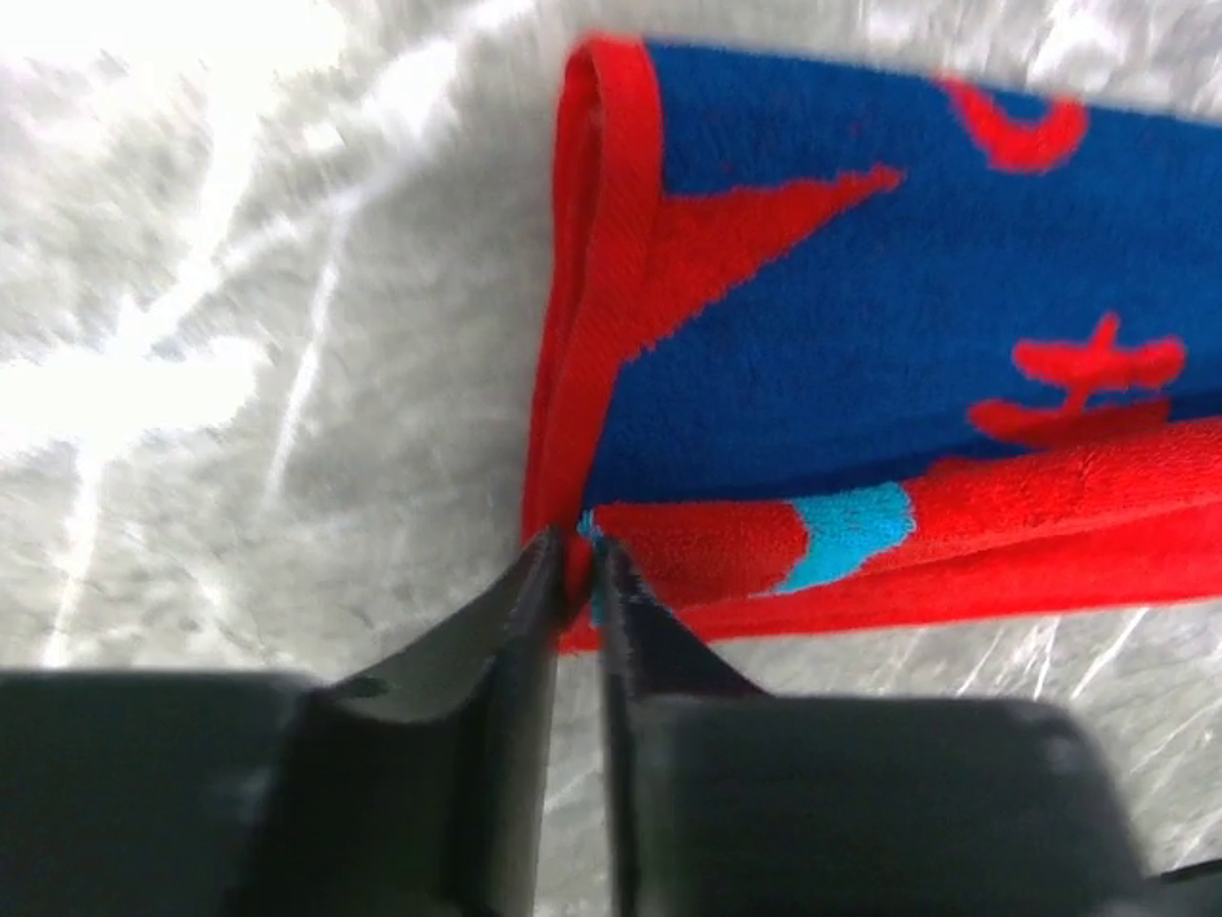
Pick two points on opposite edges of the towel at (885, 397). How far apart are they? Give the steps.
True size ≈ 12.9 cm
Edge pixels: (865, 626), (914, 76)
Apparent size = √((914 − 865)² + (626 − 76)²) = 552 px
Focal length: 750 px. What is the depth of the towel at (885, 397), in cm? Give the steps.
Distance = focal length × true size ÷ apparent size = 750 × 12.9 ÷ 552 = 17.5 cm
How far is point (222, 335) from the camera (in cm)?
13.3
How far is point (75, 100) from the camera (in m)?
0.114
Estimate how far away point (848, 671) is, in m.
0.211
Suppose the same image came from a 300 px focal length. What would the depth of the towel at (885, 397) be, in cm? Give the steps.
Distance = focal length × true size ÷ apparent size = 300 × 12.9 ÷ 552 = 7.0 cm
